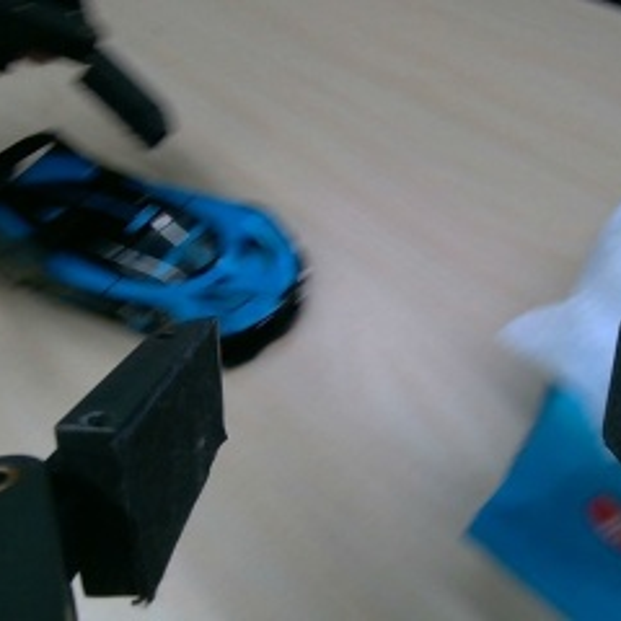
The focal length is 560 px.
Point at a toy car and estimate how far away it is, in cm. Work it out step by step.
Pixel: (164, 252)
Endpoints: (103, 311), (151, 185)
Apparent span = √((151 − 103)² + (311 − 185)²) = 135 px
True span ≈ 5.7 cm
Depth = focal length × true span / apparent span = 560 × 5.7 / 135 = 23.6 cm
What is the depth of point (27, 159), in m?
0.246
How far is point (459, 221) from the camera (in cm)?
26.1
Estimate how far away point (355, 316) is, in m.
0.228
